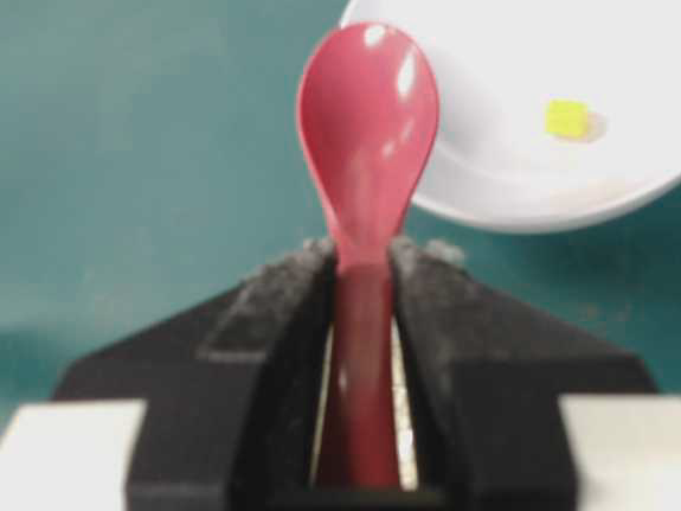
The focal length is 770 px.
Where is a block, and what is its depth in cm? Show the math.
Pixel: (567, 119)
Endpoints: (545, 116), (588, 123)
Apparent size = √((588 - 545)² + (123 - 116)²) = 44 px
Physical size ≈ 1.7 cm
Distance = focal length × physical size / apparent size = 770 × 1.7 / 44 = 29.8 cm
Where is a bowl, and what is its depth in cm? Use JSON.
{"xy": [498, 196], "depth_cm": 29.4}
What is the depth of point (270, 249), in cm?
33.9
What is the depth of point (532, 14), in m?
0.327
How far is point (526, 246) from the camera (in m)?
0.304
